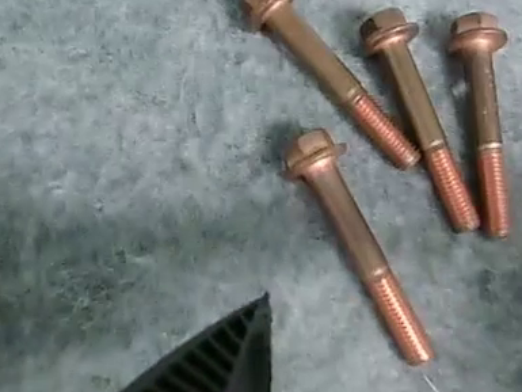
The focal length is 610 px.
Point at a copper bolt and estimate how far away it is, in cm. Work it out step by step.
Position in the image: (385, 33)
Edges: (382, 11), (455, 229)
Size in the image = √((455 − 382)² + (229 − 11)²) = 230 px
Real size ≈ 7.4 cm
Distance = focal length × real size / size in the image = 610 × 7.4 / 230 = 19.6 cm
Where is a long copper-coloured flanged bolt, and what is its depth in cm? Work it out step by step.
Position in the image: (311, 159)
Edges: (301, 137), (428, 336)
Size in the image = √((428 − 301)² + (336 − 137)²) = 236 px
Real size ≈ 6.9 cm
Distance = focal length × real size / size in the image = 610 × 6.9 / 236 = 17.8 cm
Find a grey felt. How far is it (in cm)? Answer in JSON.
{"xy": [84, 118], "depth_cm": 17.7}
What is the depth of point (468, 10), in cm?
22.1
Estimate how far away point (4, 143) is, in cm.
17.0
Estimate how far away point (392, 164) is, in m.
0.197
